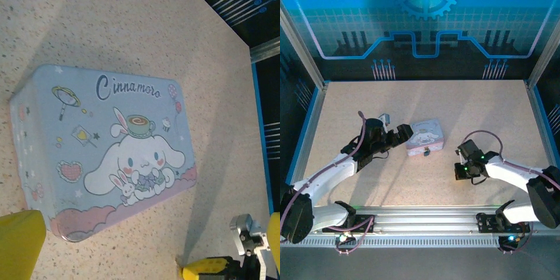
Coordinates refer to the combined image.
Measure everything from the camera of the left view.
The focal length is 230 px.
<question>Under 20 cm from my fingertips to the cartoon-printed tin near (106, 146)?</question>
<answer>Yes</answer>
